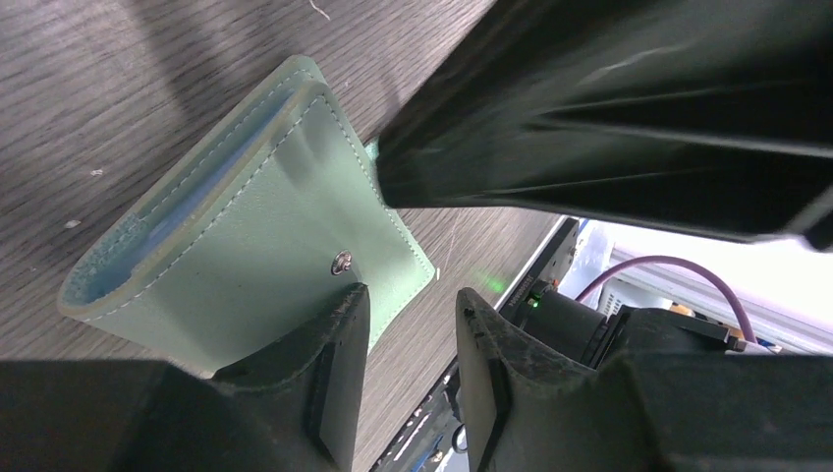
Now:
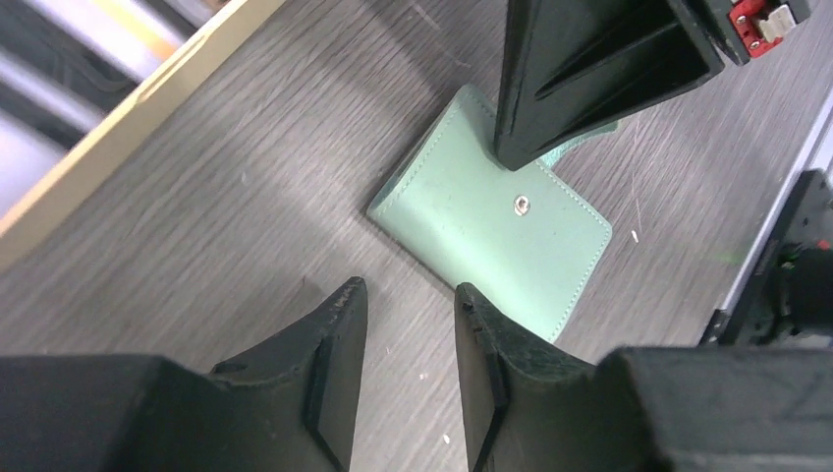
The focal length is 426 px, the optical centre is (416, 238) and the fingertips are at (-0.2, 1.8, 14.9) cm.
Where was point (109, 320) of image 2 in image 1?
out of view
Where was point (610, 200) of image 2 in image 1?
[430, 236]
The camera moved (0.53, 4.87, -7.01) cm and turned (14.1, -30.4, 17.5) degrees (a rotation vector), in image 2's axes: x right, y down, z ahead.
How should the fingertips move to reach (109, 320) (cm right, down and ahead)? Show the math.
Match in image 1: out of view, so can't triangulate
Depth by eye ≈ 13.5 cm
Right of the camera ≈ -9.9 cm
Down from the camera ≈ 2.6 cm
From the fingertips = (right, down, depth) - fingertips = (-9.9, 2.6, 13.5) - (-0.2, 1.8, 14.9) = (-9.7, 0.8, -1.4) cm
If I closed now, would that point be between the fingertips? no
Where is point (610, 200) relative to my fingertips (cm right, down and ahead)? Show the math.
Match in image 1: (430, 236)
Lens distortion: small
With the camera's turn undone = (430, 236) rotated by (-14.1, 30.4, -17.5) degrees = (704, 308)
Parallax in y = 308 - 200 = 108 px
Pixels from centre = 308 - 238 = 70 px
Depth = (focal length · move down - pixels from centre · move ahead) / parallax = (426 · 4.87 - 70 · (-7.01)) / 108 = (2074.62 - (-490.7)) / 108 = 2565.32 / 108 = 23.8 cm
Right of the camera = (x - centre x) · depth / focal length = (610 - 416) · 23.8 / 426 = 10.8 cm
Down from the camera = (y - centre y) · depth / focal length = (200 - 238) · 23.8 / 426 = -2.1 cm
From the fingertips = (right, down, depth) - fingertips = (10.8, -2.1, 23.8) - (-0.2, 1.8, 14.9) = (11.0, -3.9, 8.9) cm
If I closed now, would that point be between the fingertips? no
